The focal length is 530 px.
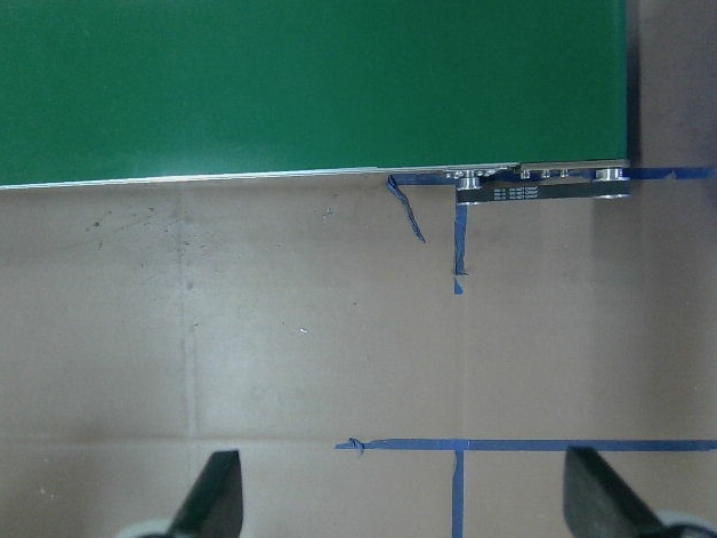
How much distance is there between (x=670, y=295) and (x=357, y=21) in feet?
1.14

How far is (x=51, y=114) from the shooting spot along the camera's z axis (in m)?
0.41

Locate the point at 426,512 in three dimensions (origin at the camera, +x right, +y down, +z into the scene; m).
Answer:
(0.062, 0.223, 0.487)

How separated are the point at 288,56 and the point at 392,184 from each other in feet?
0.45

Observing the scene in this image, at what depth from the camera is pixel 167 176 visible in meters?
0.41

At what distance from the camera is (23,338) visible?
0.50m

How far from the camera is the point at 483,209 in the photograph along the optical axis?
463 millimetres

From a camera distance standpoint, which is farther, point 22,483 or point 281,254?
point 22,483

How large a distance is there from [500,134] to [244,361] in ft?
0.97

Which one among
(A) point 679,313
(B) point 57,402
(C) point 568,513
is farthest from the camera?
(B) point 57,402

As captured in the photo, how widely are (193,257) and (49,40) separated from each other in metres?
0.20

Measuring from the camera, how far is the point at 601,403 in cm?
47.0

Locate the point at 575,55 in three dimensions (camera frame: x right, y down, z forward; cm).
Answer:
(15.7, -15.5, 38.3)

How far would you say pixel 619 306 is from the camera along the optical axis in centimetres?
46.3

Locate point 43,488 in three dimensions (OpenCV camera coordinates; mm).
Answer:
(-302, 211, 509)

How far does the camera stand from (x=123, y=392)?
0.50m

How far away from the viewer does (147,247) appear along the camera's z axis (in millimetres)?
485

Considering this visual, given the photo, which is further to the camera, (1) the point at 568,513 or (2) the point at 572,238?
(2) the point at 572,238

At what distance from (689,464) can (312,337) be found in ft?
1.16

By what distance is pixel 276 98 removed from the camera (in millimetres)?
398

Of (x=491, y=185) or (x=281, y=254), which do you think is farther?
(x=281, y=254)

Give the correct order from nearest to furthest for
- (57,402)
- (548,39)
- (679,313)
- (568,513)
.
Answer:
(568,513), (548,39), (679,313), (57,402)

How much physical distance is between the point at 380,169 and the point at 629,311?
255 millimetres
